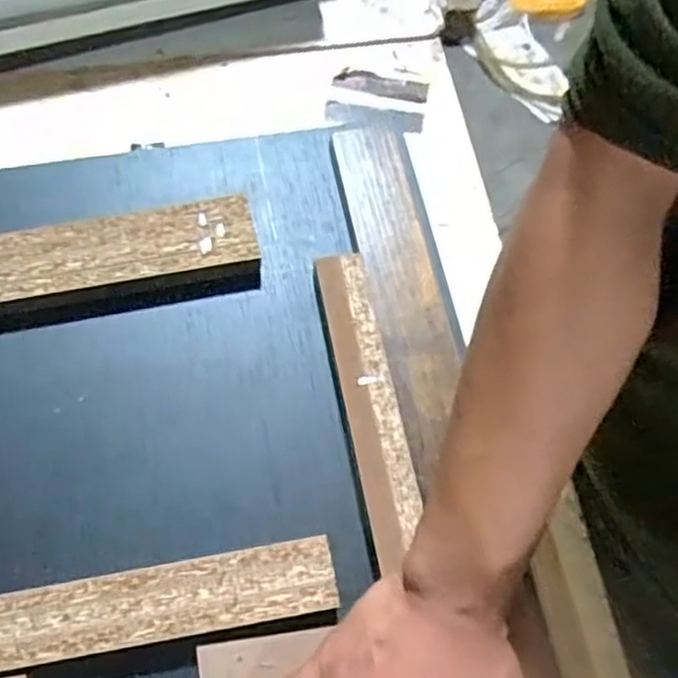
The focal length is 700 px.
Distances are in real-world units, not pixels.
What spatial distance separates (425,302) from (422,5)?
30.1cm

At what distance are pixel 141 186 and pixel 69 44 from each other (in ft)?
0.459

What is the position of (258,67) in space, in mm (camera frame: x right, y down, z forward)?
(-66, -218, 562)

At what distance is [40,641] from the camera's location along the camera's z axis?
34.7 centimetres

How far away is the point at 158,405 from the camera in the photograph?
1.389 feet

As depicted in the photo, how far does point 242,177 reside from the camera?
0.500 metres

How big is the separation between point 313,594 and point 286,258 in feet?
0.715

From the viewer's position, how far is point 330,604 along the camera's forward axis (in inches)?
14.74

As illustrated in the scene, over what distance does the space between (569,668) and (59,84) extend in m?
0.544

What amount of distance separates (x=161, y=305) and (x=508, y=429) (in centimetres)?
24.0

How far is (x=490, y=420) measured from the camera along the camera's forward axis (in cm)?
31.7

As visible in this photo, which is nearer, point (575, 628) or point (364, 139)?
point (575, 628)

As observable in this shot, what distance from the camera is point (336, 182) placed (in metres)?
0.500

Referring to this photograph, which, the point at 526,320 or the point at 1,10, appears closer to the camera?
the point at 526,320

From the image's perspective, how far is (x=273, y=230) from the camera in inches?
19.14

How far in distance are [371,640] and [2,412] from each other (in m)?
0.253

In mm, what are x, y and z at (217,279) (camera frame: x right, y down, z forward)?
(-81, -39, 457)

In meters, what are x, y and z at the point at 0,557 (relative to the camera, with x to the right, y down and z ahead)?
(-0.197, 0.128, 0.387)

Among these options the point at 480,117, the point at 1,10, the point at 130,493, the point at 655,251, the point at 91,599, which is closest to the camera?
the point at 655,251

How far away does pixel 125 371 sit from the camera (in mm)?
428

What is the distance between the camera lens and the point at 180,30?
1.828 feet

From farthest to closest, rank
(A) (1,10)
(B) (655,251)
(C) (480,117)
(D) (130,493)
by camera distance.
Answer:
(C) (480,117) > (A) (1,10) > (D) (130,493) > (B) (655,251)

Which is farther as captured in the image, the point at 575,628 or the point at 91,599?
the point at 575,628
